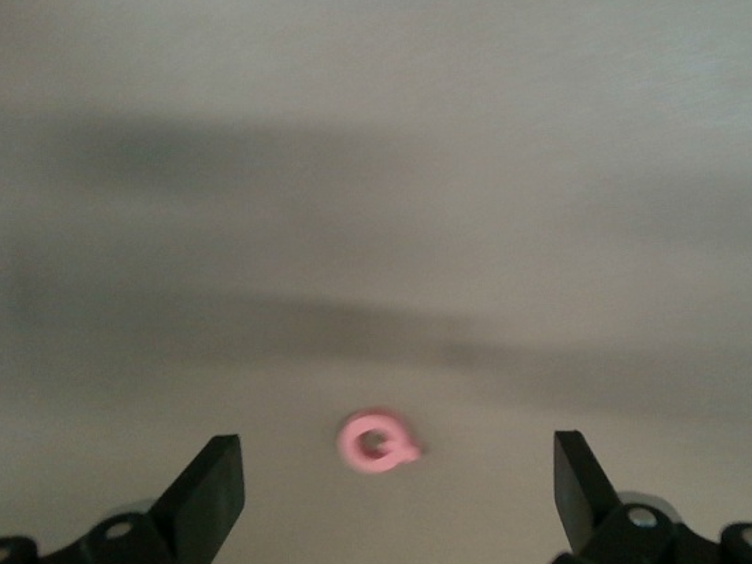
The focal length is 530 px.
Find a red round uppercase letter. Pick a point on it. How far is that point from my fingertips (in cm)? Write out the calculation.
Where the fingertips would meet: at (399, 440), depth ≈ 16.4 cm
Red round uppercase letter: at (374, 442), depth ≈ 27.0 cm
Forward = object depth − fingertip depth = 27.0 − 16.4 = 10.6 cm
Right of the fingertips ≈ -2.0 cm
Down from the fingertips ≈ 4.0 cm
Total distance = √(forward² + right² + down²) = √(10.6² + (-2.0)² + 4.0²) = 11.5 cm
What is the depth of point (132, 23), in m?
0.230
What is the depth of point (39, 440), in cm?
28.1
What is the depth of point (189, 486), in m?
0.120
